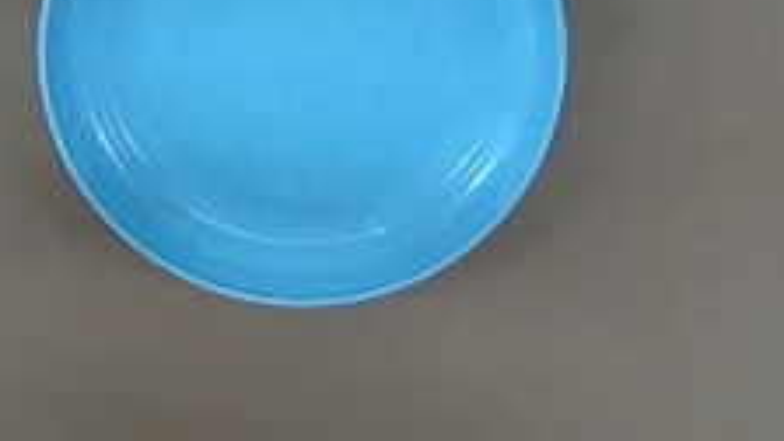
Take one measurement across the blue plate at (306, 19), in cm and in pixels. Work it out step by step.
True size ≈ 19.7 cm
Edge pixels: (40, 52), (565, 52)
Apparent size = 565 - 40 = 525 px
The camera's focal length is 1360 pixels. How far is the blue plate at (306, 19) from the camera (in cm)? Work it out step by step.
Distance from the camera = focal length * true size / apparent size = 1360 * 19.7 / 525 = 51.0 cm
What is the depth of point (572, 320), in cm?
56.4
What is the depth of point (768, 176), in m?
0.55
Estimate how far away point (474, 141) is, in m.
0.53
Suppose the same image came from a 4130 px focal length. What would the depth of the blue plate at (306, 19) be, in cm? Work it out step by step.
Distance from the camera = focal length * true size / apparent size = 4130 * 19.7 / 525 = 155.0 cm
